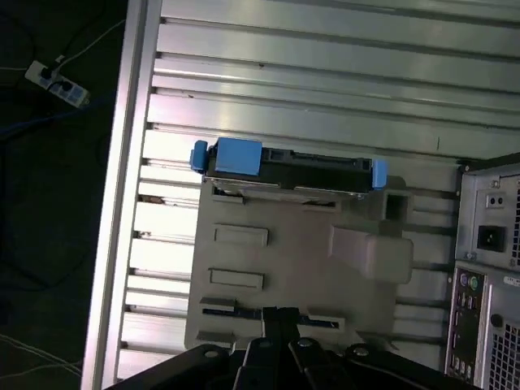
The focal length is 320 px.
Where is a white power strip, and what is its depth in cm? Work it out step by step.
Pixel: (76, 95)
Opposite edges: (28, 68), (88, 102)
Span in pixels = sqrt((88 - 28)^2 + (102 - 68)^2) = 69 px
Physical span ≈ 23.6 cm
Distance = focal length * physical span / span in pixels = 320 * 23.6 / 69 = 109.4 cm
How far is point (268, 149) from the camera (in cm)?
19.6
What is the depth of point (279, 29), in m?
0.357
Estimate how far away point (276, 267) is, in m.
0.337
